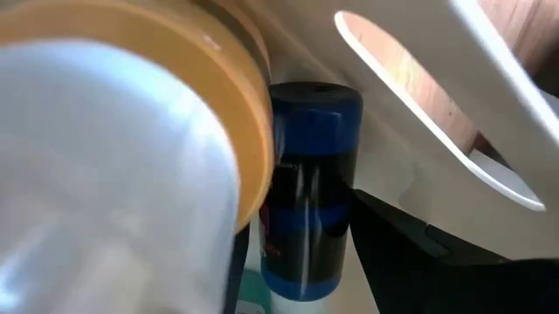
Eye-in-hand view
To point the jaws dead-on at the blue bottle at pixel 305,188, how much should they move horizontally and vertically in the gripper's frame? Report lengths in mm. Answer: left: 2, up: 16
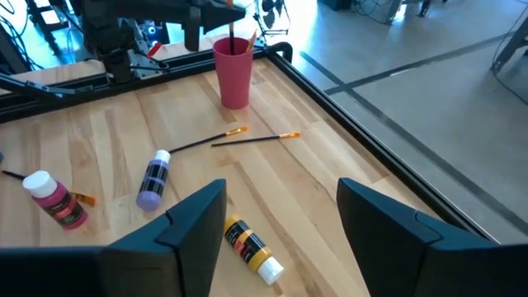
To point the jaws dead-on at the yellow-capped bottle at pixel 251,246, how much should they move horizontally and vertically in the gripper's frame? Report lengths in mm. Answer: left: 26, down: 183
